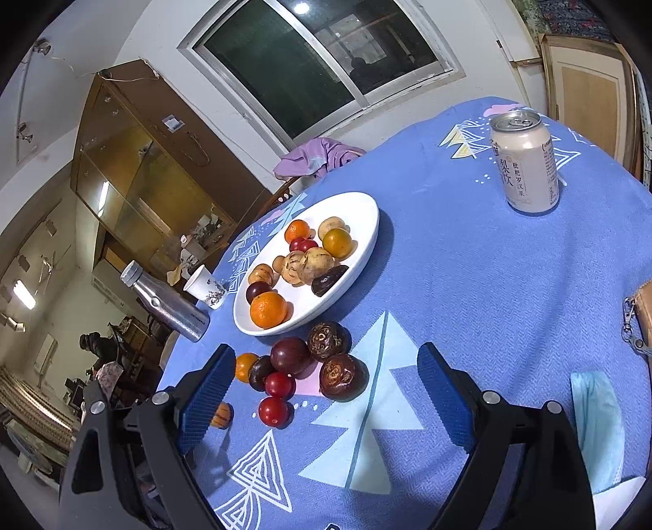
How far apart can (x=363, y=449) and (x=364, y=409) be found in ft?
0.11

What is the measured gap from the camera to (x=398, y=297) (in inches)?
9.31

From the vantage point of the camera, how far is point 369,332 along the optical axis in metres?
0.23

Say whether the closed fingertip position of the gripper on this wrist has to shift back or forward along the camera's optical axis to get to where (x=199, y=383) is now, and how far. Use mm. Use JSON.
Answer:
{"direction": "back", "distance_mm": 52}

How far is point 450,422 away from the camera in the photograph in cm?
7.2

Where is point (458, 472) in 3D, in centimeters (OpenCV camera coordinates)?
(8.1, 12.1, 10.4)

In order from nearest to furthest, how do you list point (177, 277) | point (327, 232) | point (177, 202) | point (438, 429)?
1. point (438, 429)
2. point (327, 232)
3. point (177, 202)
4. point (177, 277)

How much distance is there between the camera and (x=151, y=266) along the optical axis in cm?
176.9

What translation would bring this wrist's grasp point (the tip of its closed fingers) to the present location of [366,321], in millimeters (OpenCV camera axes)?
(37, 6, 112)

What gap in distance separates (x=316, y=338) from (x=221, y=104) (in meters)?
1.54

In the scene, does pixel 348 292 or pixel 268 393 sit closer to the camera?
pixel 268 393

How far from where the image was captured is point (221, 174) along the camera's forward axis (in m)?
1.26

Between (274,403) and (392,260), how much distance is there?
0.636 ft

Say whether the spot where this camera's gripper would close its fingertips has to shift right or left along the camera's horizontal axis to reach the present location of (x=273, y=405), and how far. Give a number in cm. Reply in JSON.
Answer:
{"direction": "left", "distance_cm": 5.2}

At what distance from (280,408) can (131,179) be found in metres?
1.68

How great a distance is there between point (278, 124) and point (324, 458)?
5.406ft

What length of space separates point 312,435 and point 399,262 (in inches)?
7.67

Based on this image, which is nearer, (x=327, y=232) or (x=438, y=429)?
(x=438, y=429)

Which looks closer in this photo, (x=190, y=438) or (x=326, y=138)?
(x=190, y=438)

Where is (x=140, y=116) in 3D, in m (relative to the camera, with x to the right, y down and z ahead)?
(-0.985, -0.848, 0.828)

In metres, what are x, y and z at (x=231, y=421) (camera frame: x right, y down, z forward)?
(-0.121, 0.180, 0.261)

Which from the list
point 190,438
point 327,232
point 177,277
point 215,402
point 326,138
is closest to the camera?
point 190,438

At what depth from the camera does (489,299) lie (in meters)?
0.17

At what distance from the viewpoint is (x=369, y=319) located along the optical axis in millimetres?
240

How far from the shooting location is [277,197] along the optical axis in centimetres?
122.7

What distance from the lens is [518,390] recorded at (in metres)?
0.11

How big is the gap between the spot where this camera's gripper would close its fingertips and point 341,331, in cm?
10.4
